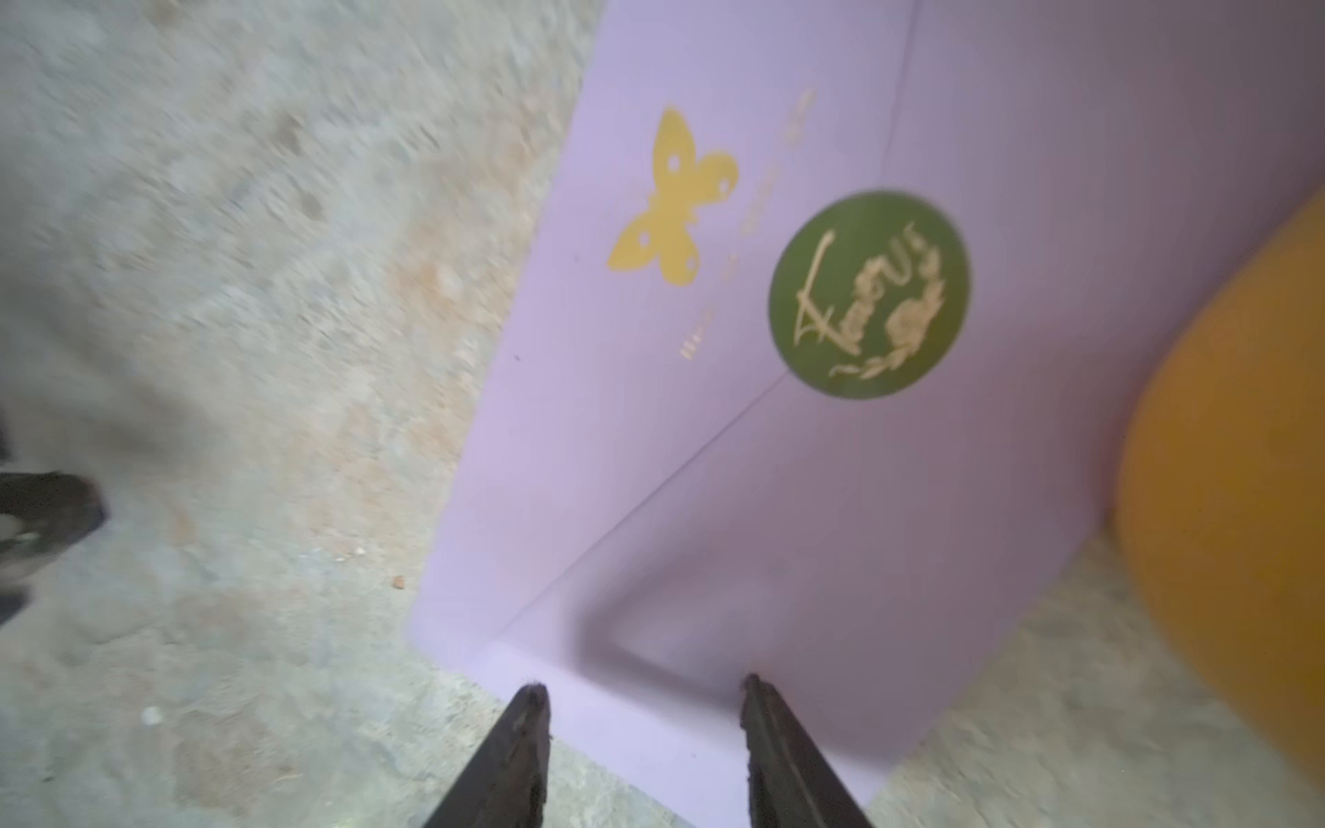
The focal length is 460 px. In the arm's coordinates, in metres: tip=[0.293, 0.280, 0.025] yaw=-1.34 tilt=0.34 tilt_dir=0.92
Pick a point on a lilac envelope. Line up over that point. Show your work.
Lilac envelope: at (789, 500)
Spot straight below the gripper: (658, 662)
Gap right in the image: about 0.027 m
Gap up in the image: about 0.039 m
Image right, in the arm's axes = (cos(yaw), sin(yaw)) = (cos(-1.34), sin(-1.34)) = (0.229, -0.973)
Image up, in the arm's axes = (-sin(yaw), cos(yaw)) = (0.973, 0.229)
Move = gap right * image right + gap up * image up = 0.027 * (0.229, -0.973) + 0.039 * (0.973, 0.229) = (0.044, -0.017) m
Target = tip + move = (0.293, 0.280) + (0.044, -0.017) = (0.337, 0.263) m
Length of the move = sqrt(0.044^2 + (-0.017)^2) = 0.047 m
Already lined up (within 0.02 m)? 0.047 >= 0.02, so no
